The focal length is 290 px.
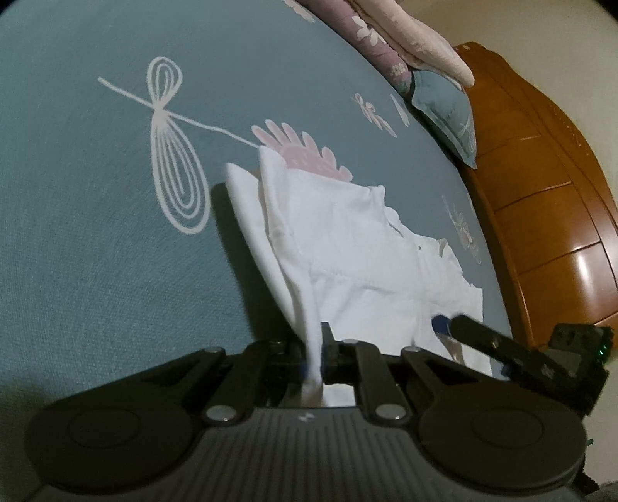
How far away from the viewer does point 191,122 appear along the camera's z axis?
5.85 inches

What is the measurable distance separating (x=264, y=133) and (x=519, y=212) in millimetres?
1022

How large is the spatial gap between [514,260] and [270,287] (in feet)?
3.236

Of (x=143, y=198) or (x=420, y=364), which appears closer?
(x=420, y=364)

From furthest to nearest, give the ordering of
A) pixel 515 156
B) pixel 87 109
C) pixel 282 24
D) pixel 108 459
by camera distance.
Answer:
pixel 515 156 > pixel 282 24 > pixel 87 109 > pixel 108 459

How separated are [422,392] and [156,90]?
20.1 cm

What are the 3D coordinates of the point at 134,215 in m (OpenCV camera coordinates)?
(-0.075, -0.020, 0.107)

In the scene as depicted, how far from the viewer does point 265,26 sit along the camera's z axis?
0.301 metres

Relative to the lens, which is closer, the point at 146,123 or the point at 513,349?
the point at 146,123

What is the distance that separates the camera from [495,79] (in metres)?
1.013

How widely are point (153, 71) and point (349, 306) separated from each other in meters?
0.204

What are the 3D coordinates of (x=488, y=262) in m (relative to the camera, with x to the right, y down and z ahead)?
(0.573, 0.004, 0.766)

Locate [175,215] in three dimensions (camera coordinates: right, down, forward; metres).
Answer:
(-0.062, -0.021, 0.123)

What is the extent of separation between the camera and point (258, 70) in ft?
0.764

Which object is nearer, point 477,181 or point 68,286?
point 68,286

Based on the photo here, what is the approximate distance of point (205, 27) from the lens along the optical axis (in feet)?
0.656

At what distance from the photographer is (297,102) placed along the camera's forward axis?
26.2 centimetres

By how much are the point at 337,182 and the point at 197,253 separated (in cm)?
13.0

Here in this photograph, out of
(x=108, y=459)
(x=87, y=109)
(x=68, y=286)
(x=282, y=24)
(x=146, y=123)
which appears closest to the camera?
(x=108, y=459)

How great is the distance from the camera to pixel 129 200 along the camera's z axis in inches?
4.23

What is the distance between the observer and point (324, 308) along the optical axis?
0.159 metres

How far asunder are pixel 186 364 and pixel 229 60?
0.820 ft

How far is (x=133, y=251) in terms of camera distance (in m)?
0.103
